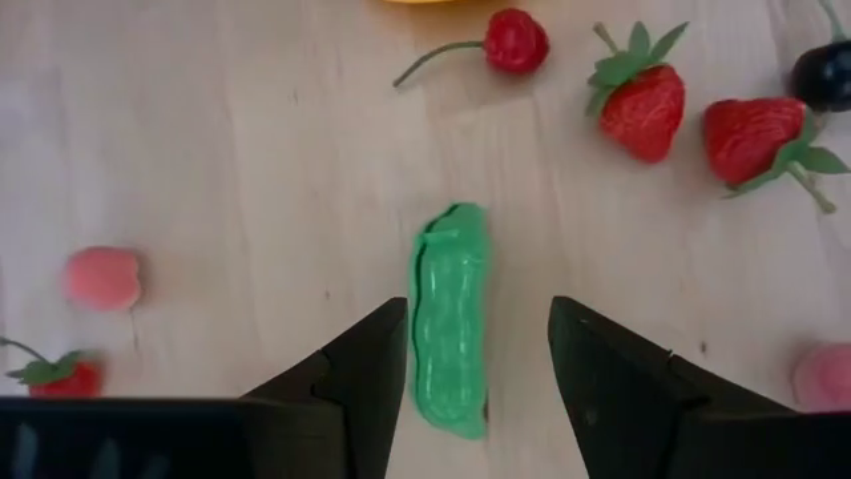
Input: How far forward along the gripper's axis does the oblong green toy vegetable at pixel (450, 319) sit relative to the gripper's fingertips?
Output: 4.1 cm ahead.
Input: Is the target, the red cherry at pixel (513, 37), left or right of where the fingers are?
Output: I'm going with right.
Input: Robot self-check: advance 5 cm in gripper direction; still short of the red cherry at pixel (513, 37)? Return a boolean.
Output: True
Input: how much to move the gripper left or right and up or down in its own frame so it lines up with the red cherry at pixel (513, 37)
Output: The alignment correction needed for the red cherry at pixel (513, 37) in the gripper frame is 2.3 cm right and 7.4 cm up.
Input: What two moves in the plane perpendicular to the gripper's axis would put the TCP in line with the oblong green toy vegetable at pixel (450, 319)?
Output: It's 0.3 cm left and 2.4 cm down in the gripper's frame.
